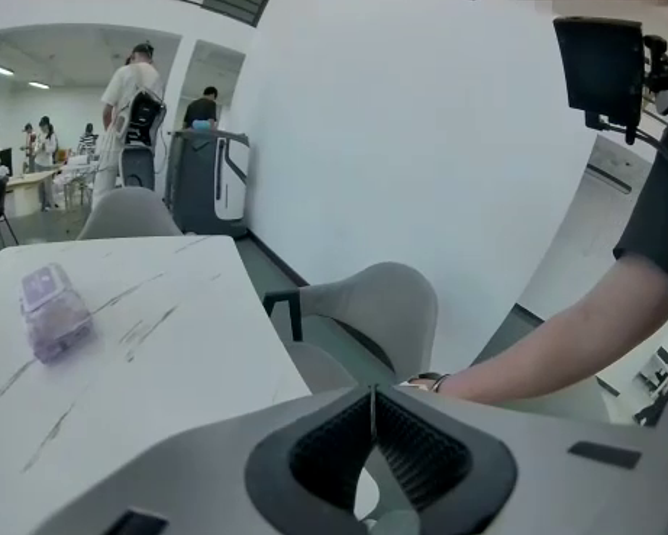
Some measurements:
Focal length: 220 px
depth from camera for point (365, 342)
Tell me briefly. The z-distance from the camera to point (365, 342) is 134.6 cm.
Looking from the camera, how much further away is point (281, 112) than point (410, 97)? Tell me briefly. From the viewpoint, point (281, 112) is farther than point (410, 97) by approximately 79.1 cm.
For this image, determine the depth of point (549, 126). Tell me briefly. From where the picture was taken, point (549, 126) is about 52.5 cm away.
how far away is point (393, 179) from the camera in this shot
Tell me briefly. The distance from the camera to point (393, 179) is 108.9 cm.
For this image, determine the depth of point (423, 96). Tell me briefly. Point (423, 96) has a depth from the camera of 87.9 cm.
how far is point (393, 179) from point (423, 96) in real life
Tell me briefly. Point (393, 179) lies at a distance from point (423, 96) of about 46.3 cm.
What's the z-distance of point (345, 81) from the camera? Tell me briefly. Point (345, 81) has a depth from the camera of 120.4 cm.
